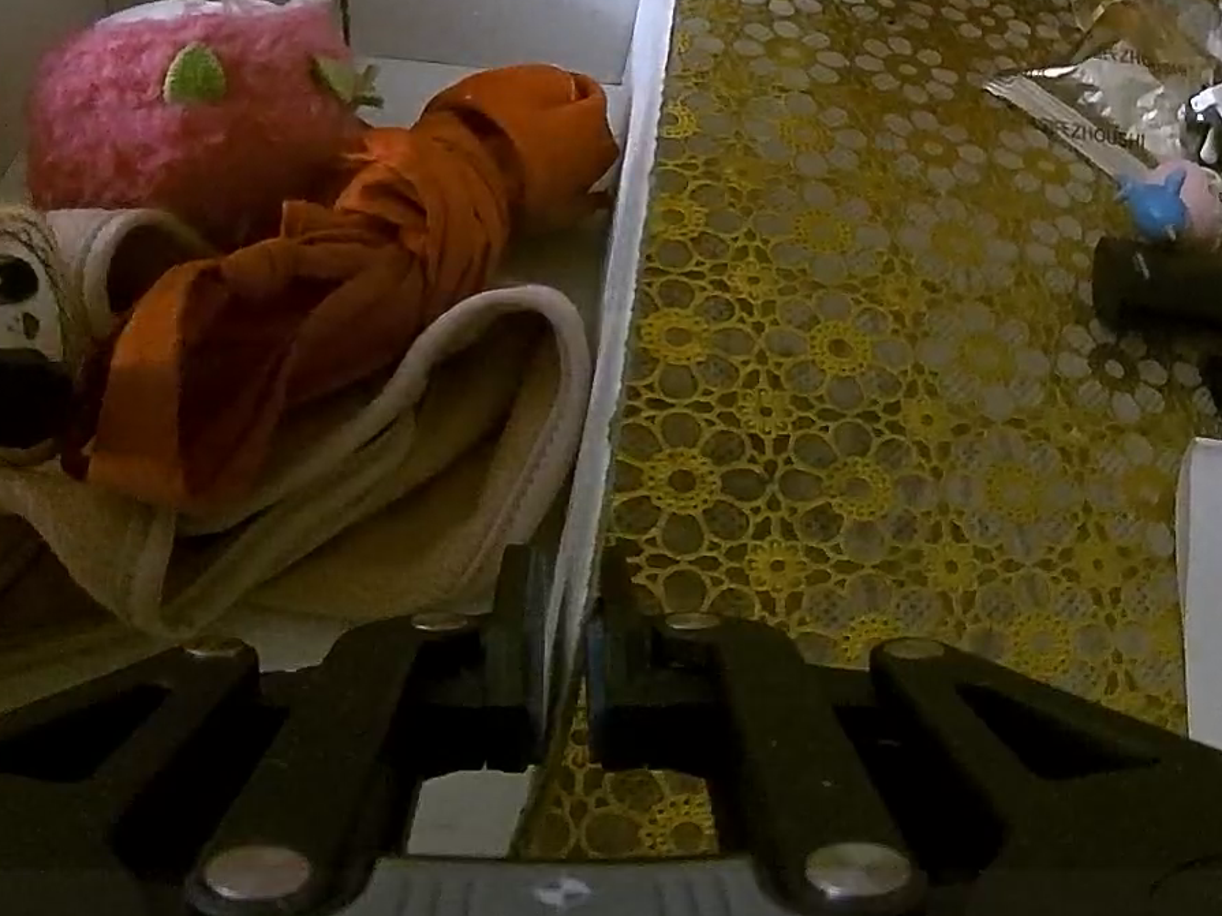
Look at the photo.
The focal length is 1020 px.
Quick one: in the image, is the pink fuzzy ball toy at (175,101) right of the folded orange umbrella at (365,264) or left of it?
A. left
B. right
A
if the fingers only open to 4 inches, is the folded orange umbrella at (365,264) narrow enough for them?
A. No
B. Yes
B
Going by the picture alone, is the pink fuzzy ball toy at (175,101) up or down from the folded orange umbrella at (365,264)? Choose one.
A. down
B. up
B
